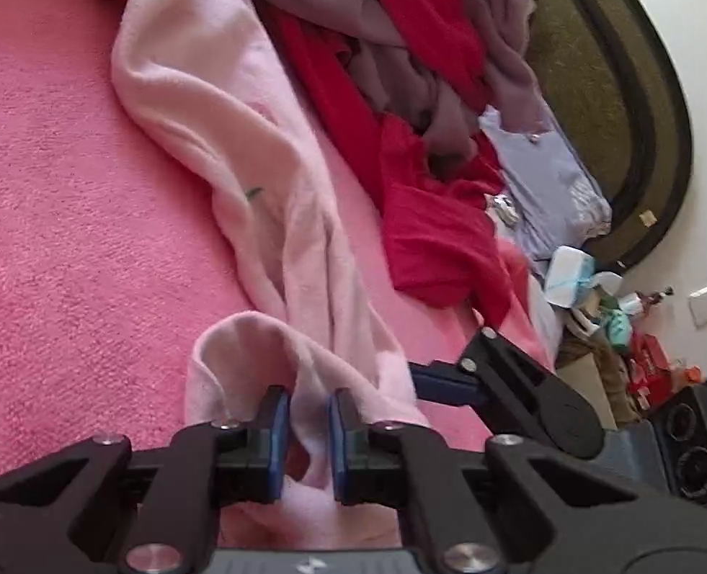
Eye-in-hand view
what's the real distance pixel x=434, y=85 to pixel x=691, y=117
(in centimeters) I get 115.5 centimeters.
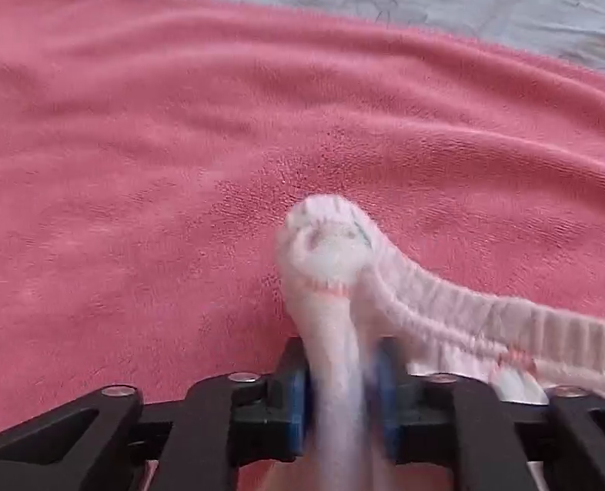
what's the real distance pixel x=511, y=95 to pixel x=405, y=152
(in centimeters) I get 6.6 centimeters.
